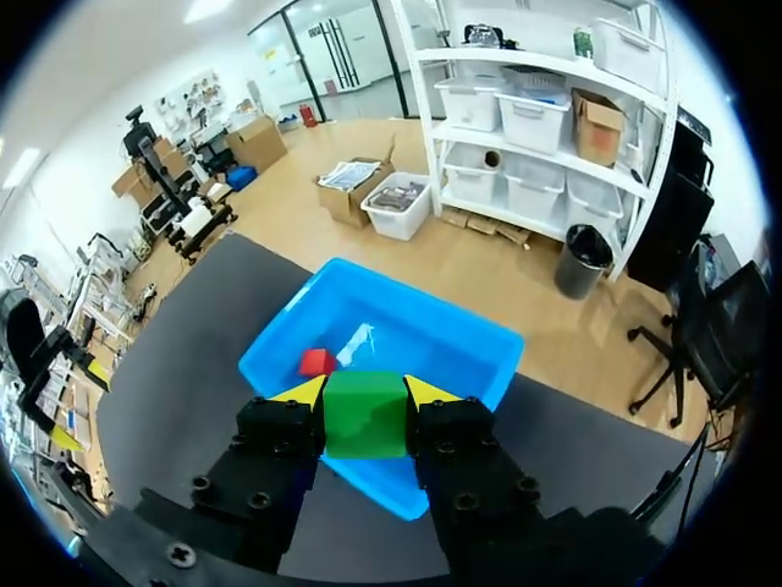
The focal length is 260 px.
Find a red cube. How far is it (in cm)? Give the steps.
Position in the image: (315, 362)
Edge pixels: (299, 363), (336, 363)
Size in pixels = 336 − 299 = 37 px
Real size ≈ 4.1 cm
Distance from the camera = focal length × real size ÷ size in pixels = 260 × 4.1 ÷ 37 = 28.8 cm
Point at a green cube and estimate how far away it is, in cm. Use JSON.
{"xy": [364, 415], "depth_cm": 9.6}
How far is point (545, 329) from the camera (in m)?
0.918
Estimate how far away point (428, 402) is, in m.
0.088
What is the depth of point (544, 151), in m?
0.756
